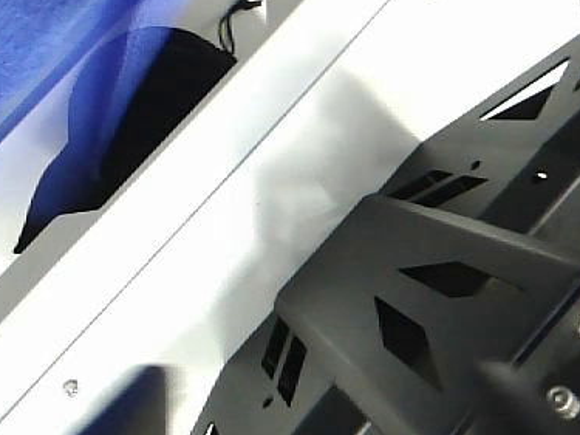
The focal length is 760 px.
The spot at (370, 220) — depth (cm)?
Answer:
41
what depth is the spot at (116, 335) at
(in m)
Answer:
0.41
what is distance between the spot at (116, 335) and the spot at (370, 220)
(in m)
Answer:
0.15
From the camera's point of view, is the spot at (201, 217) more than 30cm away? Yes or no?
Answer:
yes
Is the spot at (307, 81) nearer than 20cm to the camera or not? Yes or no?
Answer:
no
